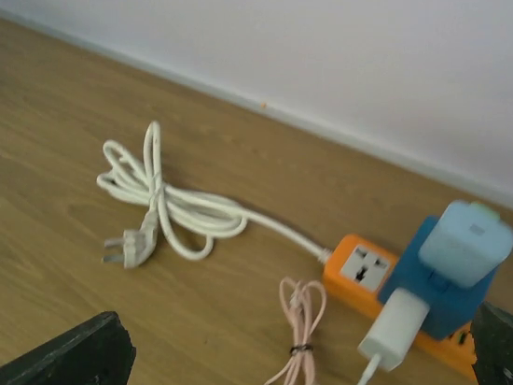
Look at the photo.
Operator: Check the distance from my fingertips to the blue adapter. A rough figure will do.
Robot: approximately 172mm
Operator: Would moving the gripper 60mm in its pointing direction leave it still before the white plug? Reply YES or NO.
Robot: YES
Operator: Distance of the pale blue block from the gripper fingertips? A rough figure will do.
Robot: approximately 148mm
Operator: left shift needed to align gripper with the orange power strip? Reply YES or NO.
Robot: NO
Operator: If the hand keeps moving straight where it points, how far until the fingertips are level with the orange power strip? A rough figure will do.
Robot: approximately 186mm
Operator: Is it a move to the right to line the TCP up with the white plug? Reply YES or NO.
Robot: YES
